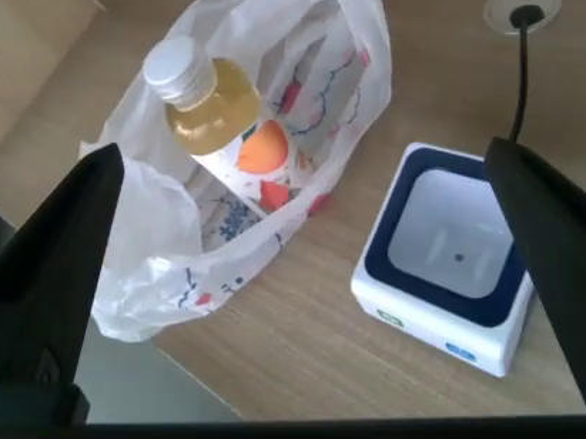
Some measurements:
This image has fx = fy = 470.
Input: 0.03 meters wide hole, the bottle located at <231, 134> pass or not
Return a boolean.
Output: False
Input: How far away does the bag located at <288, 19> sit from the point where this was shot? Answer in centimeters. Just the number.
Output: 47.0
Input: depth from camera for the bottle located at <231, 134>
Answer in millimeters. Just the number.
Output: 303
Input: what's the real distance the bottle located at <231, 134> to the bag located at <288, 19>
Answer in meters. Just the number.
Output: 0.219
